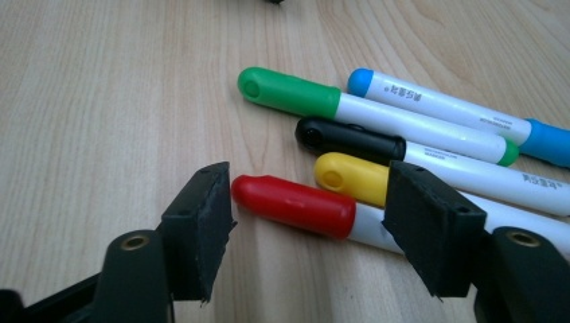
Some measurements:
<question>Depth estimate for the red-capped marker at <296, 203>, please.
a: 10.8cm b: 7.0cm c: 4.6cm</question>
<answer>a</answer>
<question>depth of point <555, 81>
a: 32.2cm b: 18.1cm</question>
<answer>b</answer>
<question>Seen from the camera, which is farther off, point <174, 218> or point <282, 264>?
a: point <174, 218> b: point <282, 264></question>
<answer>b</answer>
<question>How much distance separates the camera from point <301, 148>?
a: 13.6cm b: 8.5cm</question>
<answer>a</answer>
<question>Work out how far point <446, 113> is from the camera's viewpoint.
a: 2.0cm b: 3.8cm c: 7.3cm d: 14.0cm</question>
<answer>d</answer>
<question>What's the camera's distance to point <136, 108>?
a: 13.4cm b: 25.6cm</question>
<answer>a</answer>
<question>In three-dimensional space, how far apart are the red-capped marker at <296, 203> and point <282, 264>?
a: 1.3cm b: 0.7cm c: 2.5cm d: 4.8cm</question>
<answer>c</answer>
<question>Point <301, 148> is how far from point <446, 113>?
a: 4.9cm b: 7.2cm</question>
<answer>b</answer>
